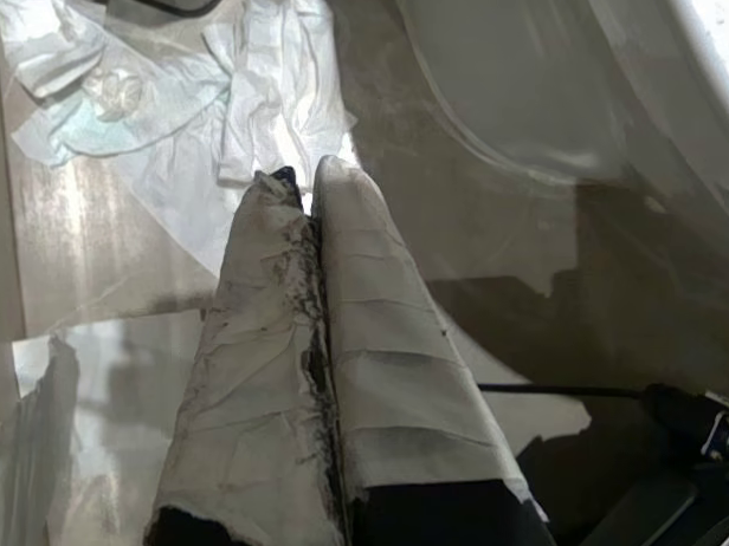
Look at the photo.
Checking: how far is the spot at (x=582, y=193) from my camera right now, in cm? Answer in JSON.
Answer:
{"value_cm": 62.5}
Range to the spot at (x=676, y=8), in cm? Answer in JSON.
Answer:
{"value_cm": 24.3}
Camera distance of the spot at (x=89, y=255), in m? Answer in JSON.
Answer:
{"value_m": 0.580}
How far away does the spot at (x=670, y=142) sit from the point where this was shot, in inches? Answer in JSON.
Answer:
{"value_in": 11.3}
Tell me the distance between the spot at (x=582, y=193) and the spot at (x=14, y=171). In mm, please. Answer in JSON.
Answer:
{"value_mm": 445}
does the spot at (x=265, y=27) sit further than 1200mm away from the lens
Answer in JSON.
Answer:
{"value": false}
